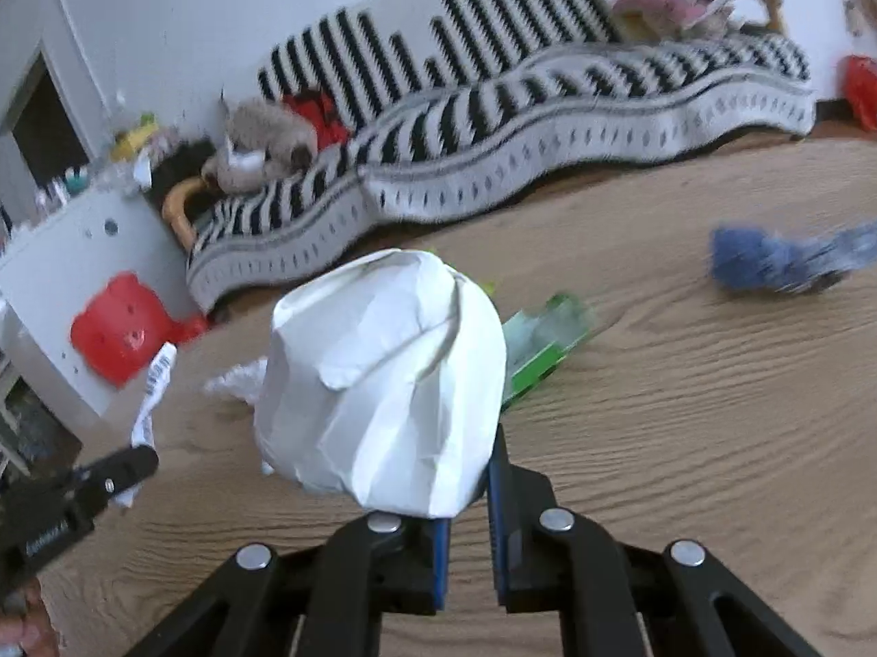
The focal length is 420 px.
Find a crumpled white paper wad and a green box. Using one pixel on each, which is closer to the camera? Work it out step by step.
Crumpled white paper wad: at (382, 386), depth ≈ 8.3 cm
Green box: at (546, 341), depth ≈ 19.8 cm
Depths: 8.3 < 19.8
Answer: crumpled white paper wad
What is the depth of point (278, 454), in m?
0.086
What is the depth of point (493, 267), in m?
0.328
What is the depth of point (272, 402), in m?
0.088
